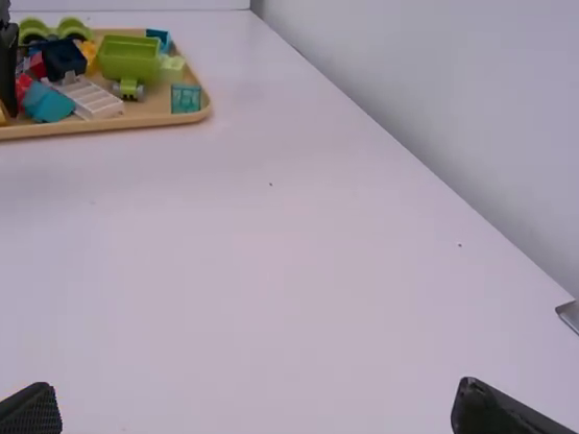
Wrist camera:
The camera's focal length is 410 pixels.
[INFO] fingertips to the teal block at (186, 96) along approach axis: 41 centimetres
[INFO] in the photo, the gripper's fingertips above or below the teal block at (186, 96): below
